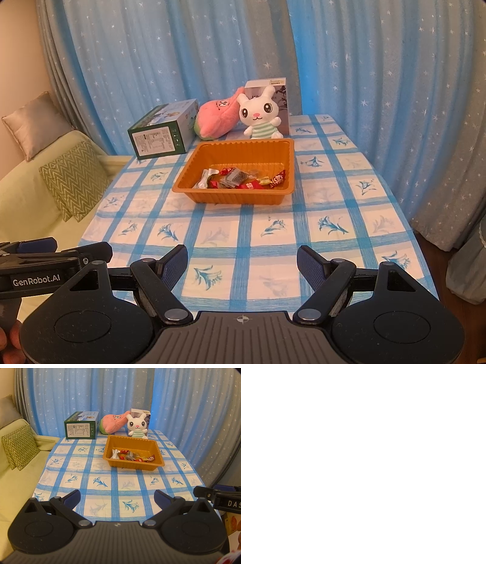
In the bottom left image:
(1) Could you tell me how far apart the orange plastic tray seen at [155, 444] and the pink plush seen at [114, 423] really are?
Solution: 31.4 centimetres
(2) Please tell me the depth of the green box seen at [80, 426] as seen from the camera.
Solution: 65.0 centimetres
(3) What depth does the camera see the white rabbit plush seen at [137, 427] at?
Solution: 66.5 centimetres
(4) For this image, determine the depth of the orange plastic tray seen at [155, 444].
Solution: 59.5 centimetres
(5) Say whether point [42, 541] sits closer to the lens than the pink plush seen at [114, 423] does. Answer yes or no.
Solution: yes
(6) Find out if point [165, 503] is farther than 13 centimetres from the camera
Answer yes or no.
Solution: no
